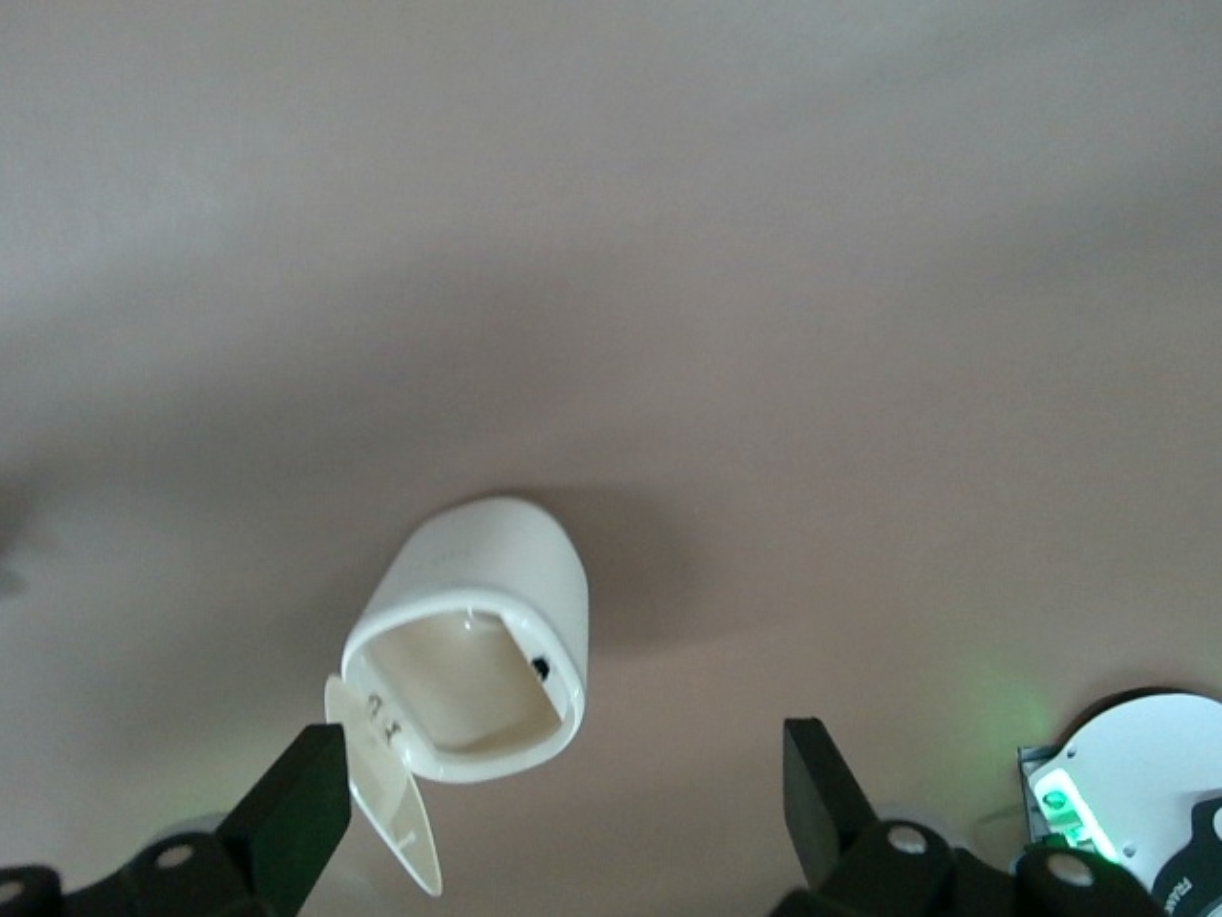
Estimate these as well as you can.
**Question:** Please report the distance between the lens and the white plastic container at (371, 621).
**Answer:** Somewhere near 0.406 m.

